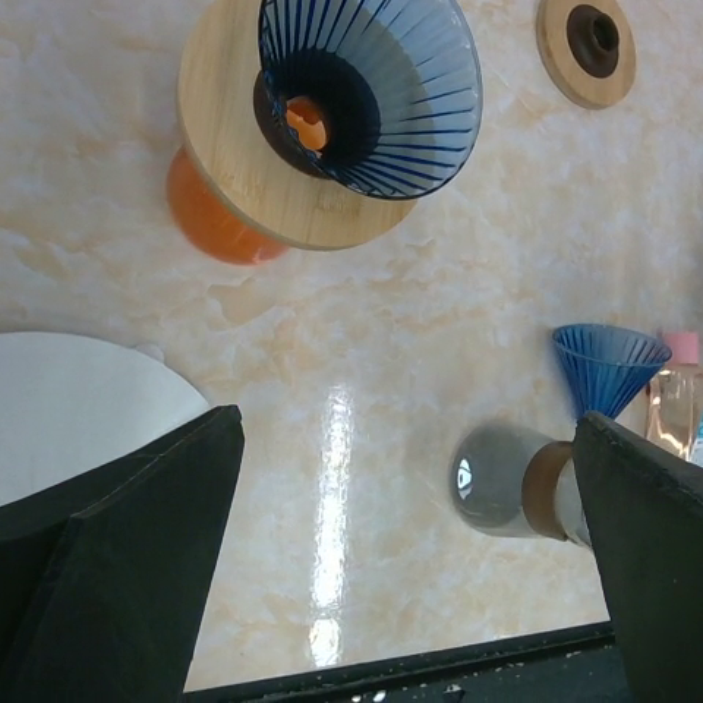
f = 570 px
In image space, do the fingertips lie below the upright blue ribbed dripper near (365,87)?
Yes

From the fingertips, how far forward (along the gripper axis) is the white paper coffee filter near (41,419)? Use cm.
Roughly 9 cm

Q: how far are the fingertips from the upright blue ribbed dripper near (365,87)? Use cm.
Roughly 18 cm

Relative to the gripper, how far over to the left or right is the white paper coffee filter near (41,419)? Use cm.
Left: 20 cm

